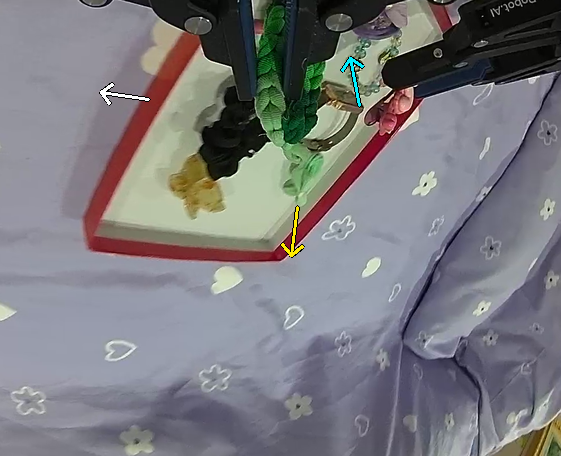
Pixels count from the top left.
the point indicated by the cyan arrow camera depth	238mm
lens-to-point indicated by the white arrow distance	165mm
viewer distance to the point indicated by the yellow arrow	400mm
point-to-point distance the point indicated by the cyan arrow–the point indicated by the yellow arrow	233mm
